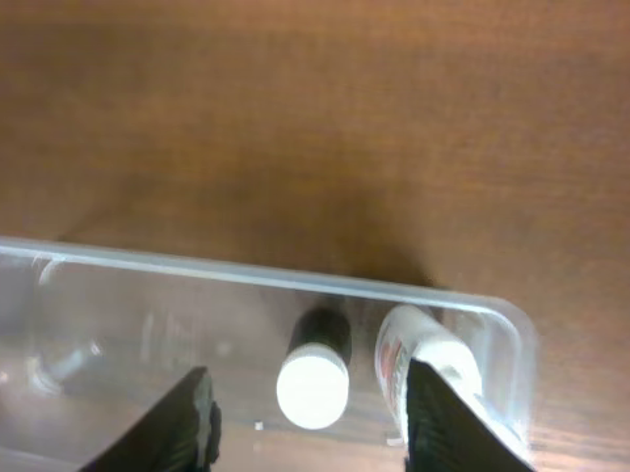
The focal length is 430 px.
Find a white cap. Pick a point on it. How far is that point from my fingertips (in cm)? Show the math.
Where the fingertips would meet: at (290, 390), depth ≈ 9.5 cm
White cap: at (314, 371), depth ≈ 17.9 cm
Ahead = object depth - fingertip depth = 17.9 - 9.5 = 8.4 cm
Right of the fingertips ≈ 1.0 cm
Down from the fingertips ≈ 2.3 cm
Distance = √(ahead² + right² + down²) = √(8.4² + 1.0² + 2.3²) = 8.8 cm
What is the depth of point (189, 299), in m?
0.30
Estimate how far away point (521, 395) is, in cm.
19.0
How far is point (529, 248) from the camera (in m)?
0.28
